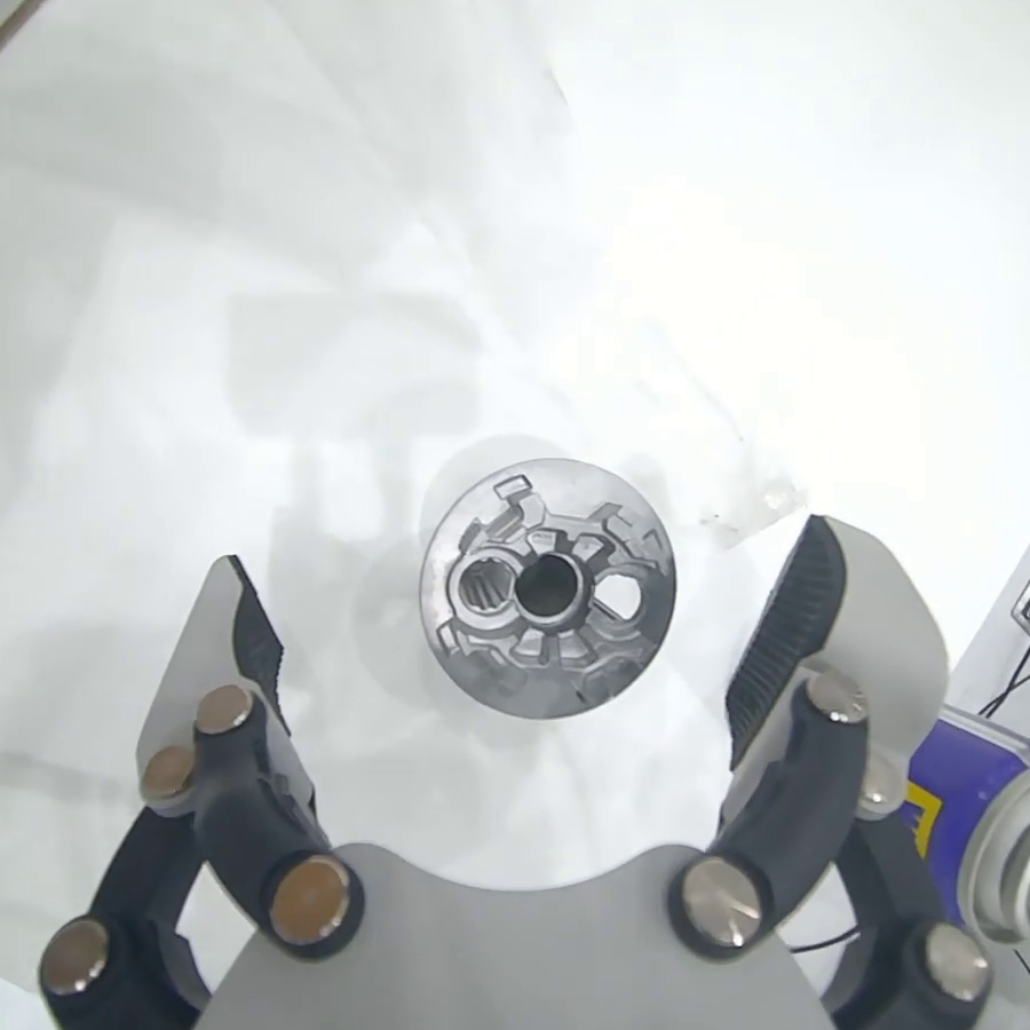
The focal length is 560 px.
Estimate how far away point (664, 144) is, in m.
0.17
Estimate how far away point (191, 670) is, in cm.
8.8
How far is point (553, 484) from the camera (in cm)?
12.1
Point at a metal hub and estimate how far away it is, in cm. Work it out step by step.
Pixel: (547, 622)
Edges: (547, 459), (547, 716)
Apparent span = 716 - 459 = 257 px
Actual span ≈ 5.7 cm
Distance from the camera = focal length · actual span / apparent span = 560 · 5.7 / 257 = 12.4 cm
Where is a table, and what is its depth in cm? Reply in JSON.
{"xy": [743, 181], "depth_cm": 17.9}
